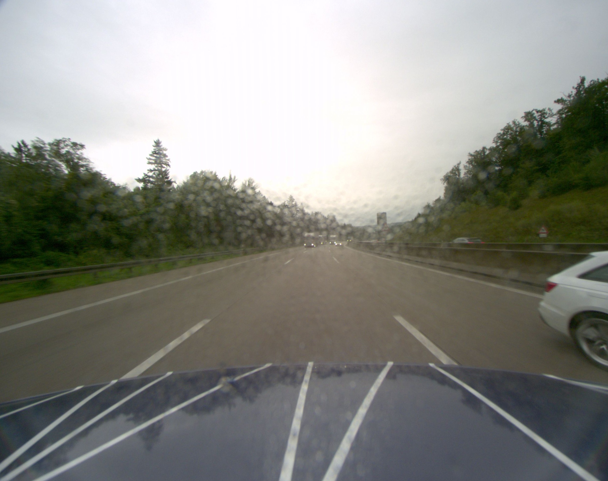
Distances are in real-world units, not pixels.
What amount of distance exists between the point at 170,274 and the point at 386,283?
1177 cm

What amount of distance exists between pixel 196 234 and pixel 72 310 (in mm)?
23632

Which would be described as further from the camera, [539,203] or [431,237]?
[431,237]

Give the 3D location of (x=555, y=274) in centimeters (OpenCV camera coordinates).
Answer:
(348, 47, 313)

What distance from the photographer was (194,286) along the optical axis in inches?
376

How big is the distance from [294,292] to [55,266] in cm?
1466

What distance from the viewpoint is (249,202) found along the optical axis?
47.9 m

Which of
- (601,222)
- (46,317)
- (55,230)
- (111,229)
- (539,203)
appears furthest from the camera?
(539,203)

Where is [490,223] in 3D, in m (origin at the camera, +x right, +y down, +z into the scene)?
(37.25, -3.30, 45.62)

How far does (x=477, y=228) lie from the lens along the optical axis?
47.9 meters

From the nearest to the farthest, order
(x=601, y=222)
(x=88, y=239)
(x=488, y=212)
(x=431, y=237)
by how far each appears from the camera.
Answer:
(x=88, y=239) < (x=601, y=222) < (x=488, y=212) < (x=431, y=237)

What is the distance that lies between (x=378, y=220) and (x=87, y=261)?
27.4m

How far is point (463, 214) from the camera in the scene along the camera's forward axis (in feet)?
216

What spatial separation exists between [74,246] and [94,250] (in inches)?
42.2

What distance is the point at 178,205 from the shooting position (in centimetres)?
2951

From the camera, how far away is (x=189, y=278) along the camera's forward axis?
11.8m

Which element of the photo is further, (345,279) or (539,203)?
(539,203)

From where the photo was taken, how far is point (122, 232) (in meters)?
17.8

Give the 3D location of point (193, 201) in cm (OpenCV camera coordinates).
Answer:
(-1455, -511, 3156)

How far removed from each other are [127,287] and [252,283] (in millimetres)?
5099

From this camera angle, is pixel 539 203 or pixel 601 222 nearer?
pixel 601 222

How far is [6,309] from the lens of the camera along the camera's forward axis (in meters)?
6.93

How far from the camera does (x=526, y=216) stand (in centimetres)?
3839
